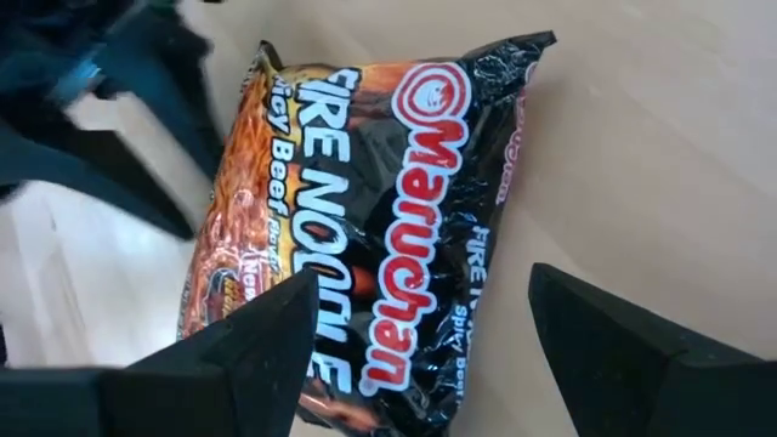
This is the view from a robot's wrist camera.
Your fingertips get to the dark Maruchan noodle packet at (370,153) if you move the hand 0.6 in to the left, 1.3 in up and 0.8 in forward.
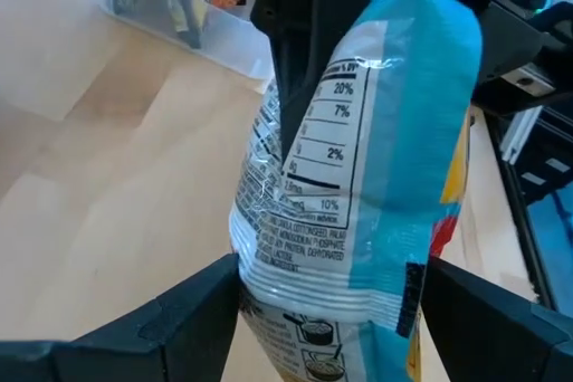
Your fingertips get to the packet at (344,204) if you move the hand 0.0 in to the right, 1.1 in up and 0.8 in back.
